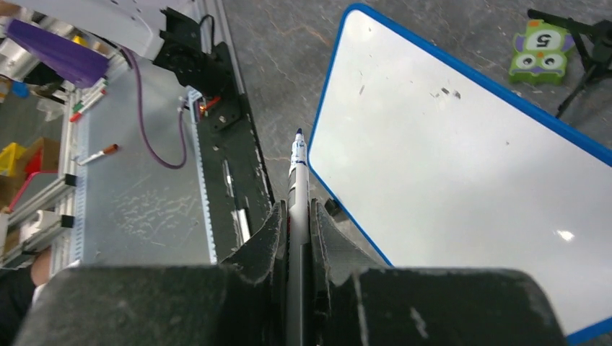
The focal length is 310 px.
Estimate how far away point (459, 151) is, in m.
0.23
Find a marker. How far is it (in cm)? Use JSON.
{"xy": [109, 151], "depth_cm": 70.3}
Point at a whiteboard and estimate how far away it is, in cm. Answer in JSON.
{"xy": [468, 183], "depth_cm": 23.5}
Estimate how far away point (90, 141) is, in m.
0.77
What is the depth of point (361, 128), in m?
0.31
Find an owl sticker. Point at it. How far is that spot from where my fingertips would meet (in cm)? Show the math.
Where the fingertips would meet: at (301, 209), depth ≈ 15.0 cm
Owl sticker: at (543, 46), depth ≈ 33.1 cm
Forward = object depth - fingertip depth = 33.1 - 15.0 = 18.1 cm
Right of the fingertips ≈ 25.7 cm
Down from the fingertips ≈ -15.3 cm
Straight-line distance = sqrt(forward^2 + right^2 + down^2) = sqrt(18.1^2 + 25.7^2 + (-15.3)^2) = 35.0 cm
